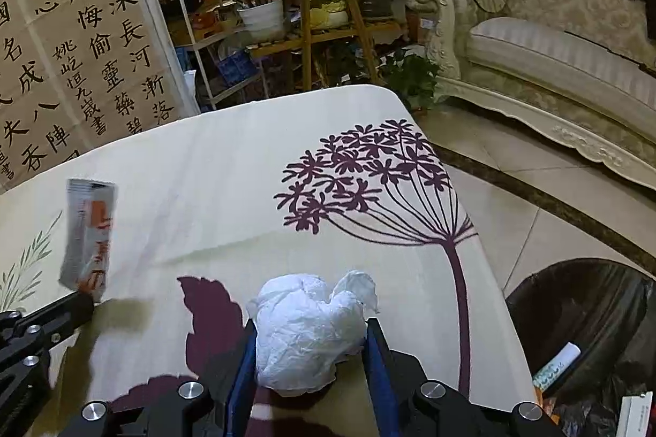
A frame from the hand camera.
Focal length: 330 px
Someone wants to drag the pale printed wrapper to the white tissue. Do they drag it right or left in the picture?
right

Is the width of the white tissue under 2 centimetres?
no

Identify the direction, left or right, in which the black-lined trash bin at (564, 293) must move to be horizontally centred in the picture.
left

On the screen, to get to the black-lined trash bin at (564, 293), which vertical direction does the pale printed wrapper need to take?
down

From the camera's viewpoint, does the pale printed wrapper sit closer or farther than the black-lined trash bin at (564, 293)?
closer

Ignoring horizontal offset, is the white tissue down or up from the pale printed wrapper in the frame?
down

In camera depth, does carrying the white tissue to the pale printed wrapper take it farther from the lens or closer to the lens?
farther

